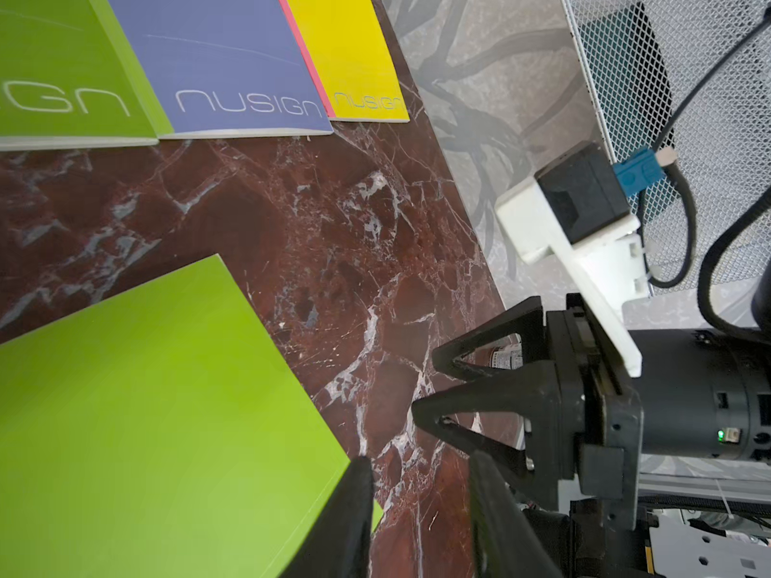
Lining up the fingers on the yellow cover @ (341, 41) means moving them 84 millimeters to the left and 151 millimeters up.
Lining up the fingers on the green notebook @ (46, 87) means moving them 180 millimeters to the left and 98 millimeters up.
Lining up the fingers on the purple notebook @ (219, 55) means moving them 143 millimeters to the left and 122 millimeters up.
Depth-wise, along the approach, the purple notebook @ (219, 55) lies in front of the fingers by 211 millimeters.
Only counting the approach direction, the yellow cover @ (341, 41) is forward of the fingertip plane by 353 millimeters.
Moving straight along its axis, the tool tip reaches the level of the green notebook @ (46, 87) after 117 millimeters.
